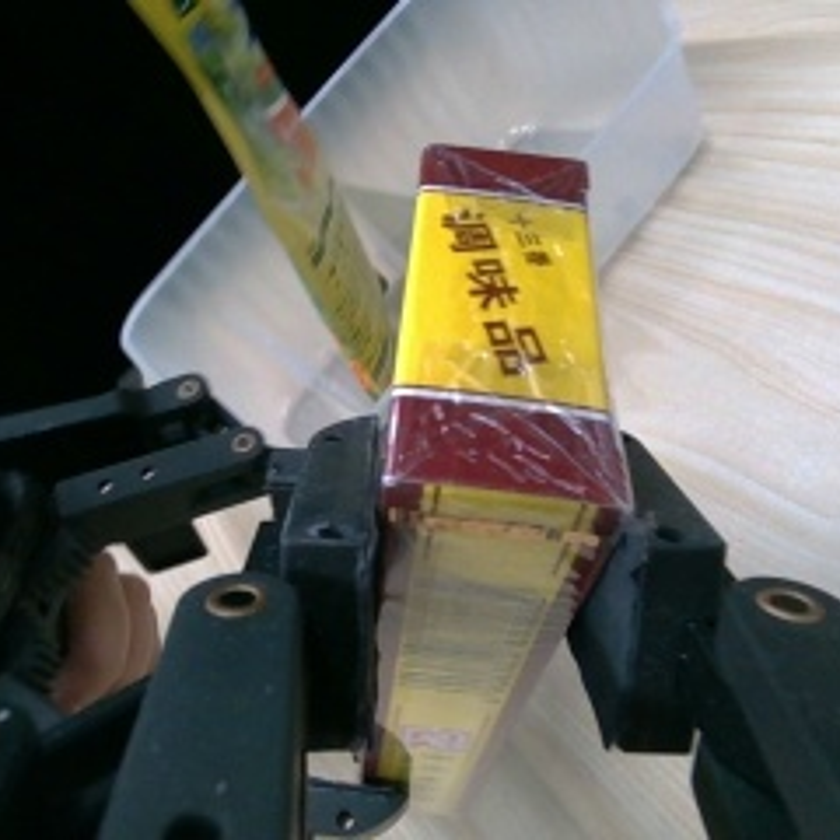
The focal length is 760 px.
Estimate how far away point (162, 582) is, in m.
0.38
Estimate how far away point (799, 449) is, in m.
0.21
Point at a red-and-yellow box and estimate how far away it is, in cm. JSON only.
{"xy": [509, 505], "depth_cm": 7.5}
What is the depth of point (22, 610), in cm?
16.7
